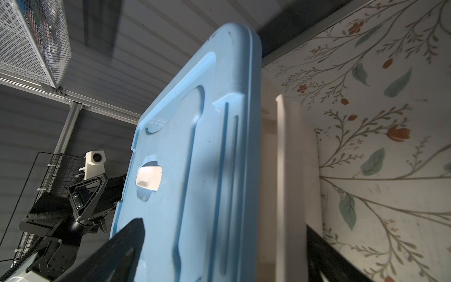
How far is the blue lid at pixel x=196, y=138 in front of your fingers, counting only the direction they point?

~46 millimeters.

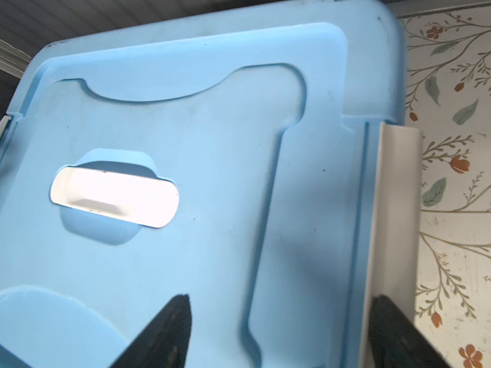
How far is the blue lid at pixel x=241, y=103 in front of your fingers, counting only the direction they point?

~84 millimeters.

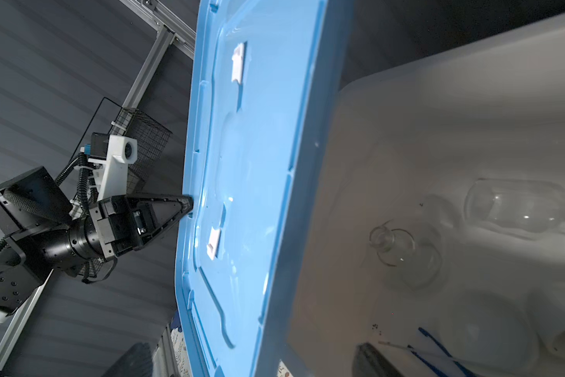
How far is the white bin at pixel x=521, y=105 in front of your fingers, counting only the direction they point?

~128 millimeters.

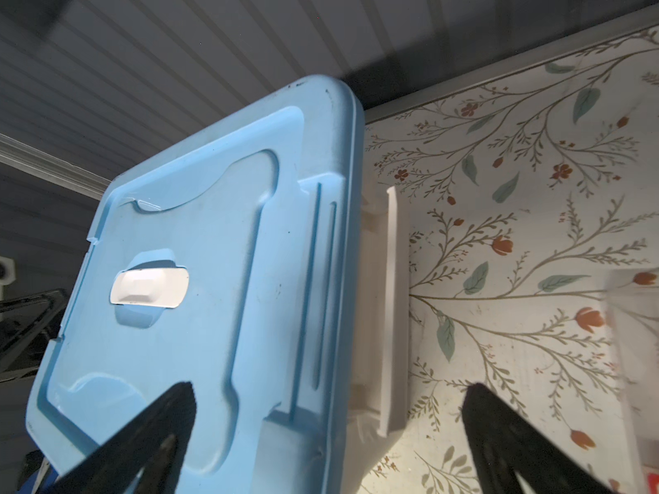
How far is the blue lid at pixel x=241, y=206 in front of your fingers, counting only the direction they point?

~92 millimeters.

